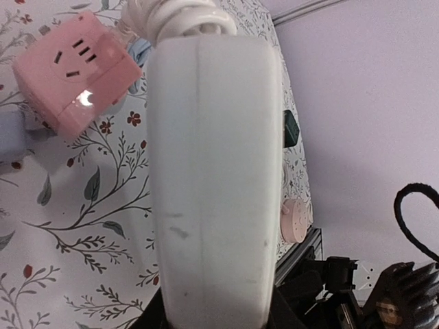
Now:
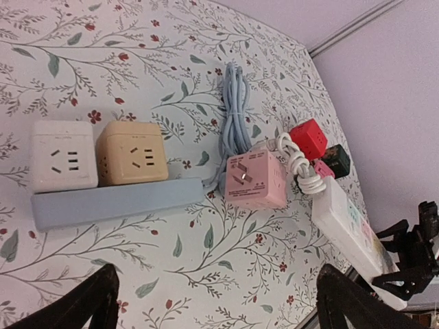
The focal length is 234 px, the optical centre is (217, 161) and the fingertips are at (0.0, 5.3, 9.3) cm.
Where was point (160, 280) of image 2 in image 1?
[17, 235]
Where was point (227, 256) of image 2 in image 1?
[117, 216]
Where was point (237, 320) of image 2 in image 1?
[129, 306]
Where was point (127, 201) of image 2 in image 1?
out of view
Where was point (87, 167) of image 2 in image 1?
out of view
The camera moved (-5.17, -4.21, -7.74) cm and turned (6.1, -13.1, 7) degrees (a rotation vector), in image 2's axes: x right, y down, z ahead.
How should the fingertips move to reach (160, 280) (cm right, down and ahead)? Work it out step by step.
Same point in image 1: (17, 235)
Lens distortion: too large to triangulate
Estimated depth ~ 23.0 cm
Right of the camera ~ -6.2 cm
Down from the camera ~ 13.2 cm
From the fingertips = (right, down, depth) - fingertips = (-6.2, 13.2, 23.0) - (0.0, 5.3, 9.3) = (-6.2, 7.9, 13.7) cm
If I closed now, would that point be between the fingertips? no
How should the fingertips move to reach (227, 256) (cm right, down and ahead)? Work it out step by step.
Same point in image 1: (117, 216)
Lens distortion: too large to triangulate
Estimated depth ~ 29.0 cm
Right of the camera ~ 1.3 cm
Down from the camera ~ 12.5 cm
From the fingertips = (right, down, depth) - fingertips = (1.3, 12.5, 29.0) - (0.0, 5.3, 9.3) = (1.3, 7.2, 19.7) cm
If I closed now, would that point be between the fingertips? no
